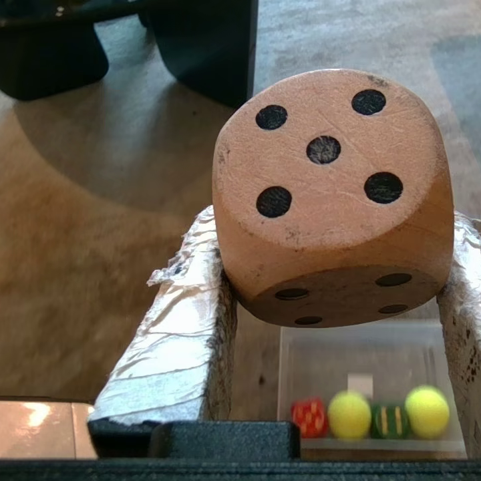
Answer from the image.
Teleop here, how wide is the tennis ball at pixel x=425, y=403 so I can set the jaws? (in mm)
59
How far off is the tennis ball at pixel x=425, y=403 from whoever took this picture? (in mm)
635
